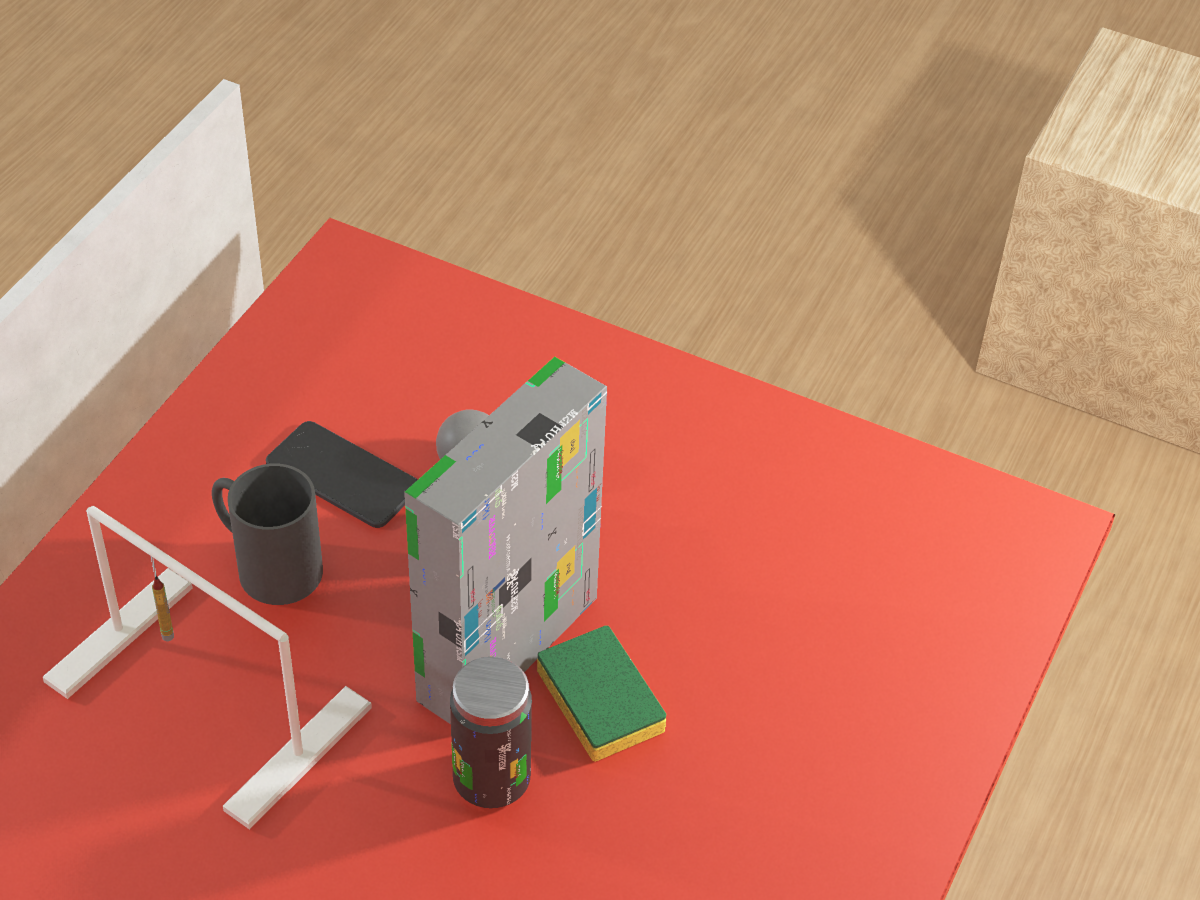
How much farther from the viewer is the phone at x=345, y=473 than the jar at x=491, y=732? Depth-wise, the phone at x=345, y=473 exceeds the jar at x=491, y=732 by 1.1 ft.
I need to know: is the surface at x=674, y=8 nearer the camera than the pen at x=162, y=610 is? Reply YES or NO. NO
How far from the camera would you say the sponge at x=601, y=693 is? The camera's distance to the sponge at x=601, y=693 comes out to 6.2 ft.
